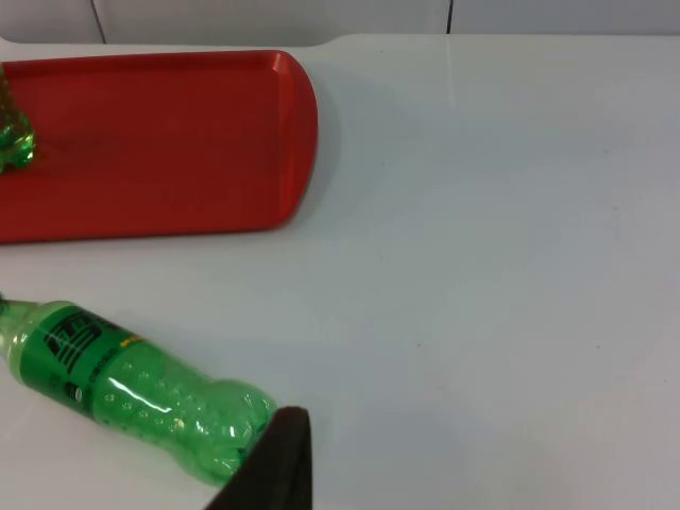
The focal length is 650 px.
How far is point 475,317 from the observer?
0.48 metres

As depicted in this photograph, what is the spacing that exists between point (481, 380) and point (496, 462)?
0.190 feet

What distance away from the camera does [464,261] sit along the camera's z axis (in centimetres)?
51.1

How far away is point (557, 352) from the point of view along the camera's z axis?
45.6cm

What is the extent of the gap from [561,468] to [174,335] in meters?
0.28

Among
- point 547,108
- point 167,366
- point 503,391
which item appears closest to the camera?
point 167,366

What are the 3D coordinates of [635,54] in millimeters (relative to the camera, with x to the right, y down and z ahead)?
(315, -232, 693)

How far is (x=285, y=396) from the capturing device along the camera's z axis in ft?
1.44

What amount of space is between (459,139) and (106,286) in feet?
1.11

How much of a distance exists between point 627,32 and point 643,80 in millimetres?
93

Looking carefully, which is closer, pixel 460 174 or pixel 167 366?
pixel 167 366

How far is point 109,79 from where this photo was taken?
682mm

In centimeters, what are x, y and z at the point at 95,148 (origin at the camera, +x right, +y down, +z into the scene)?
(-22.7, -11.7, 60.9)

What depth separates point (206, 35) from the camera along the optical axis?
75.1 cm

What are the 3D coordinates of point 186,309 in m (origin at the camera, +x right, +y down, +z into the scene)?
(-0.115, 0.027, 0.488)

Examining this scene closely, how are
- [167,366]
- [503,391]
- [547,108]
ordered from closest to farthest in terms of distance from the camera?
[167,366], [503,391], [547,108]

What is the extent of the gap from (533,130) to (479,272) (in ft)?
0.62

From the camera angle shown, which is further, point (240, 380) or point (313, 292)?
point (313, 292)

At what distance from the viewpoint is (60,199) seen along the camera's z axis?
0.56 meters

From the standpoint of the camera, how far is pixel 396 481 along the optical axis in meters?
0.40

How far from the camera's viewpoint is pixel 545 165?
582mm

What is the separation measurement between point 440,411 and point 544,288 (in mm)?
136
